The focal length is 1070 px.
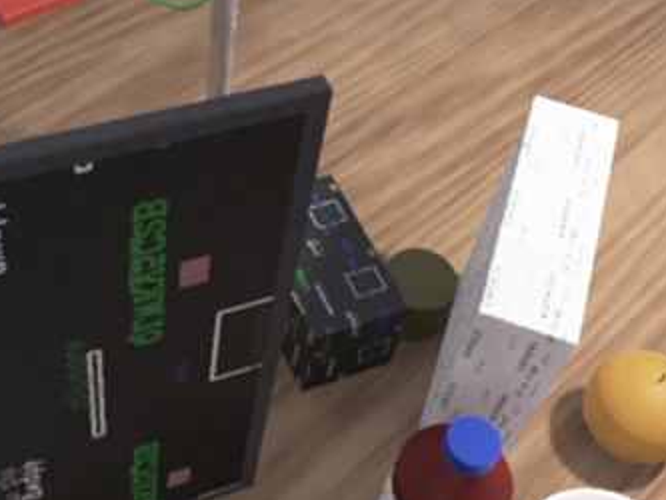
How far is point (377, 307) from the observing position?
73.0cm

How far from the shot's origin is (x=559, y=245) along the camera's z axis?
620 mm

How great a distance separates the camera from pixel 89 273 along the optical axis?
37.5cm

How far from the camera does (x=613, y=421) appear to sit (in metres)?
0.732

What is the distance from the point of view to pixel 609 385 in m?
0.739

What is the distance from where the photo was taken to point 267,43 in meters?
0.978

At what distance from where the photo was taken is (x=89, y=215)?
349 mm
